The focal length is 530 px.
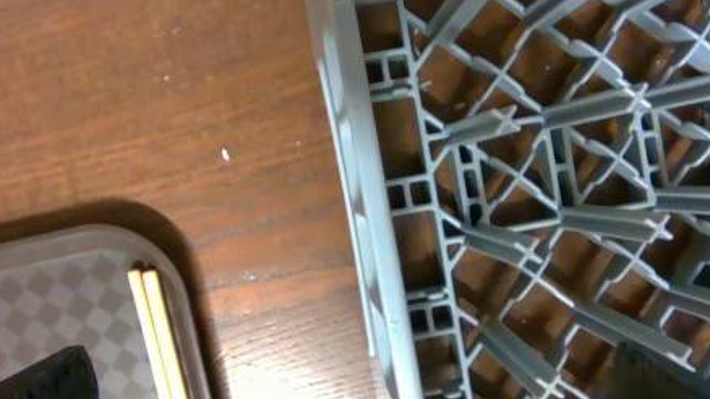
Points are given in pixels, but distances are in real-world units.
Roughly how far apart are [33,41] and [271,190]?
0.155m

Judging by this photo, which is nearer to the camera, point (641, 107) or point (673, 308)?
point (641, 107)

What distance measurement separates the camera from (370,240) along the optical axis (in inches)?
7.83

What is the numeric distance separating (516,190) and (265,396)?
0.590ft

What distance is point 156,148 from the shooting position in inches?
11.31

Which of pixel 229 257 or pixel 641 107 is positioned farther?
pixel 229 257

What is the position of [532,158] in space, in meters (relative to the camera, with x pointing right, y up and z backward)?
(0.095, 0.022, -0.283)

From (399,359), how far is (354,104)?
0.311 feet

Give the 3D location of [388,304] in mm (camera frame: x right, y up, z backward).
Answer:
(12, -38, -193)

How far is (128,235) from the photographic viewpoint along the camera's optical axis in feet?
0.925

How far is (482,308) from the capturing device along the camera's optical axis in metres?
0.293

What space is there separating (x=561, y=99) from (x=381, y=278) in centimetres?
15.9

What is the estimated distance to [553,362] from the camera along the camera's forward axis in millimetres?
281

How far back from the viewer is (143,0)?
0.932 feet

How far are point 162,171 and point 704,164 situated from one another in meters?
0.296

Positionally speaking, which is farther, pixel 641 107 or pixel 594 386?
pixel 594 386

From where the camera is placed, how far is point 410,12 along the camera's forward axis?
0.283 metres

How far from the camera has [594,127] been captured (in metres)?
0.288

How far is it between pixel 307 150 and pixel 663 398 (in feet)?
0.757

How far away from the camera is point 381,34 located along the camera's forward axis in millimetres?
280

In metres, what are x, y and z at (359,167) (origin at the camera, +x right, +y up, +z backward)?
(0.001, 0.012, -0.192)
